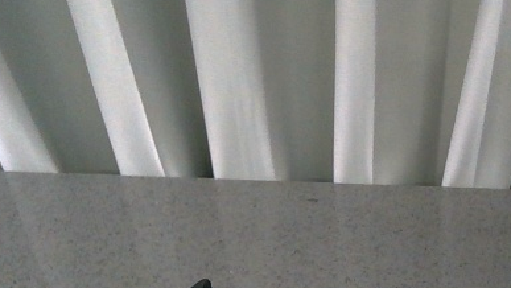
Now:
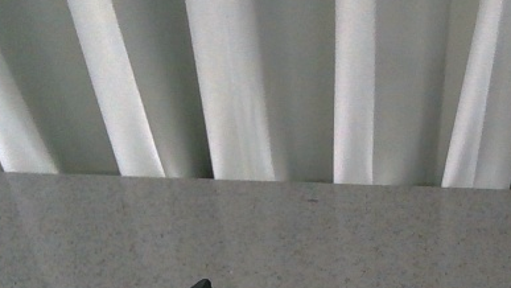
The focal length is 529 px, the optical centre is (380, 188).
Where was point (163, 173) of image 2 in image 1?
[162, 172]
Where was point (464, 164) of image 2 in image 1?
[464, 164]
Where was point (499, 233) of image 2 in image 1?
[500, 232]
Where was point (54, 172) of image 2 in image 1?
[54, 171]
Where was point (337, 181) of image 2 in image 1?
[337, 181]
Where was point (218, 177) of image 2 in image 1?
[218, 177]
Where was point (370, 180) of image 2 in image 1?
[370, 179]
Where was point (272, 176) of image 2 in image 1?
[272, 175]
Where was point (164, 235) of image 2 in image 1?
[164, 235]
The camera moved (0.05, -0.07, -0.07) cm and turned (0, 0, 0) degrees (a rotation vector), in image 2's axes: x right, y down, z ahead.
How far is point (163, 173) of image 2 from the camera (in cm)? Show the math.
In image 1: (162, 172)
Lens distortion: small
Corrected for the turn = (162, 172) rotated by (0, 0, 0) degrees = (162, 172)
Parallax in x = 162 − 163 = -1 px, too small to triangulate
Estimated depth ≈ 66.9 cm
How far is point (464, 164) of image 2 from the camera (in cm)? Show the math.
In image 1: (464, 164)
Lens distortion: small
Corrected for the turn = (464, 164) rotated by (0, 0, 0) degrees = (464, 164)
Parallax in x = 464 − 464 = 0 px, too small to triangulate
Estimated depth ≈ 65.5 cm
